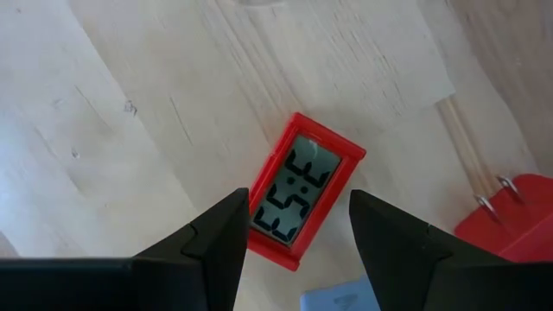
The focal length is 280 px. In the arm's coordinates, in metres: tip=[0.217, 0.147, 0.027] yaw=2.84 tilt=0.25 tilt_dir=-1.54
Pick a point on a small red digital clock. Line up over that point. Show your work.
Small red digital clock: pixel (304, 190)
Where the gripper would land: (304, 193)
Gap right in the picture ≈ -0.001 m
Gap up in the picture ≈ 0.002 m
Picture right, in the arm's axes = (cos(yaw), sin(yaw)) = (cos(2.84), sin(2.84)) = (-0.955, 0.297)
Picture up, in the arm's axes = (-sin(yaw), cos(yaw)) = (-0.297, -0.955)
Move = gap right · picture right + gap up · picture up = -0.001 · (-0.955, 0.297) + 0.002 · (-0.297, -0.955) = (0.000, -0.002) m
Goal = tip + move = (0.217, 0.147) + (0.000, -0.002) = (0.217, 0.145) m
Distance to move = √(0.000² + (-0.002)²) = 0.002 m
Lined up already (within 0.02 m)? 0.002 < 0.02, so yes
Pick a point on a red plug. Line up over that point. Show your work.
Red plug: pixel (511, 225)
Where the gripper would land: (304, 193)
Gap right in the picture ≈ 0.091 m
Gap up in the picture ≈ -0.013 m
Picture right, in the arm's axes = (cos(yaw), sin(yaw)) = (cos(2.84), sin(2.84)) = (-0.955, 0.297)
Picture up, in the arm's axes = (-sin(yaw), cos(yaw)) = (-0.297, -0.955)
Move = gap right · picture right + gap up · picture up = 0.091 · (-0.955, 0.297) + (-0.013) · (-0.297, -0.955) = (-0.083, 0.039) m
Goal = tip + move = (0.217, 0.147) + (-0.083, 0.039) = (0.134, 0.186) m
Distance to move = √((-0.083)² + 0.039²) = 0.092 m
Lined up already (within 0.02 m)? 0.092 ≥ 0.02, so no
